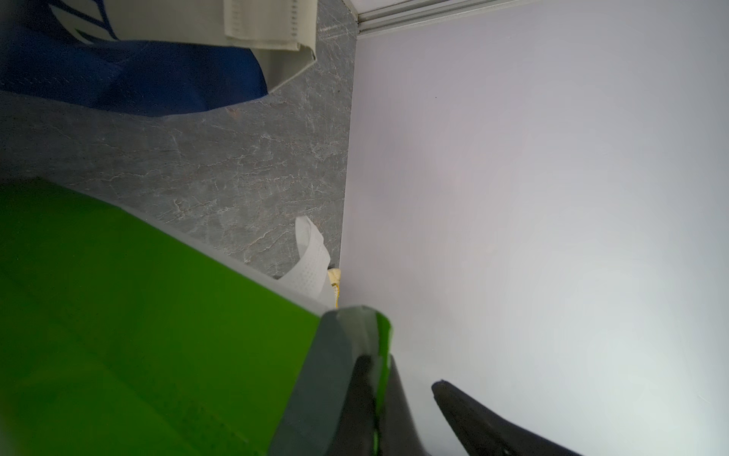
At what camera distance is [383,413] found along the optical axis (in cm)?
6.7

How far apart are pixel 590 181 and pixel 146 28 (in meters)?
0.644

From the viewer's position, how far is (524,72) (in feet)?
1.718

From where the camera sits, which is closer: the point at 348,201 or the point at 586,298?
the point at 586,298

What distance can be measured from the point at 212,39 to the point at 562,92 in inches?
24.31

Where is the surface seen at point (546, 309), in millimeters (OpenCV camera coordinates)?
(371, 165, 531)

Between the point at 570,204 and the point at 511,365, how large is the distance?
34.5 centimetres

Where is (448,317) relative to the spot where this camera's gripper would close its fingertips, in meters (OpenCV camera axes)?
(0.195, 0.157, 0.521)

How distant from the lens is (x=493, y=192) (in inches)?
22.10

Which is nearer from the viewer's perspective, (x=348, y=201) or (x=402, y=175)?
(x=402, y=175)

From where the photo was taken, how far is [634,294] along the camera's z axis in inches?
18.54

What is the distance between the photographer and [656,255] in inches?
17.94

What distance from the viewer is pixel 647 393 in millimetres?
471

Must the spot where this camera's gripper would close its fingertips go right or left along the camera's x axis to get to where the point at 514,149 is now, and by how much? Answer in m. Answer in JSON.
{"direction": "right", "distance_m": 0.309}

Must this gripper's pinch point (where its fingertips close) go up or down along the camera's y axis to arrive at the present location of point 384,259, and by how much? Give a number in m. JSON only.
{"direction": "down", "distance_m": 0.035}

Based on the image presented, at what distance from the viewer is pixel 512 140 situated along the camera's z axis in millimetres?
539

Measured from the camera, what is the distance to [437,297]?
0.626 m

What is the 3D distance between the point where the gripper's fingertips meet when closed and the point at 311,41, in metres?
0.124

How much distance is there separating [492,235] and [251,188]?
1.612 ft

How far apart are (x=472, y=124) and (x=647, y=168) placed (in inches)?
12.27

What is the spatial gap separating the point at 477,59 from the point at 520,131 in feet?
0.578

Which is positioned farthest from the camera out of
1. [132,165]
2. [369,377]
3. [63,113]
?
[132,165]

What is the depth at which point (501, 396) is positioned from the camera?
1.889 ft

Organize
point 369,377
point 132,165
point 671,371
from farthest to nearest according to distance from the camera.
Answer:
point 671,371 > point 132,165 > point 369,377

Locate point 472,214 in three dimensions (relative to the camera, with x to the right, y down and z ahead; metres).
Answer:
(0.239, -0.023, 0.581)

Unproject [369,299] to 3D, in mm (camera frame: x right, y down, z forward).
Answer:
(6, 191, 704)

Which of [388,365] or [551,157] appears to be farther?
[551,157]
